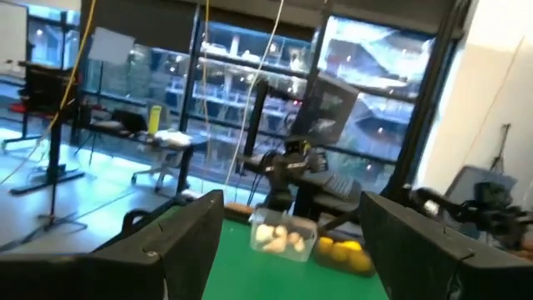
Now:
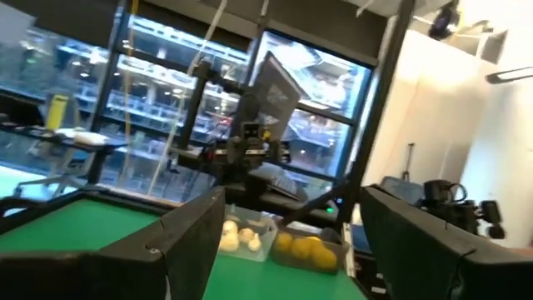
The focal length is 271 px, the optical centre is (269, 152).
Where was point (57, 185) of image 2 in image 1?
[159, 174]
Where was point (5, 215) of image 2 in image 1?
[133, 222]
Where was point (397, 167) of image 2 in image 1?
[487, 152]
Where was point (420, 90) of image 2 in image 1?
[519, 58]
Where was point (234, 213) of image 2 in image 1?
[284, 218]
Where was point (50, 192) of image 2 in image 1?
[154, 179]
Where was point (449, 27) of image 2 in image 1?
out of view
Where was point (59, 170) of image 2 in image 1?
[160, 162]
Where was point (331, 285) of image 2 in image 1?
[365, 287]
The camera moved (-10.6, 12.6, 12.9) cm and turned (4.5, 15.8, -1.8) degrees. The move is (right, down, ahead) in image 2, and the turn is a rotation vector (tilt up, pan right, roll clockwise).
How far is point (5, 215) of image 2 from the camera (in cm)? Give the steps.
In image 1: (133, 222)
Lens distortion: small
With the camera's turn undone = (133, 222) rotated by (-4.5, -15.8, 1.8) degrees = (12, 257)
Parallax in y = 257 - 215 = 42 px
Pixels from centre = 257 - 152 = 105 px
Depth = (focal length * move down - pixels from centre * move ahead) / parallax = (271 * 12.6 - 105 * 12.9) / 42 = (3414.6 - 1354.5) / 42 = 2060.1 / 42 = 49.0 cm
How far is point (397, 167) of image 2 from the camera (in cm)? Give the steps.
In image 1: (487, 152)
Lens distortion: small
With the camera's turn undone = (487, 152) rotated by (-4.5, -15.8, 1.8) degrees = (384, 177)
Parallax in x = 384 - 397 = -13 px
Pixels from centre = 384 - 269 = 115 px
Depth = (focal length * move right - pixels from centre * move ahead) / parallax = (271 * (-10.6) - 115 * 12.9) / (-13) = (-2872.6 - 1483.5) / (-13) = -4356.1 / (-13) = 335.1 cm
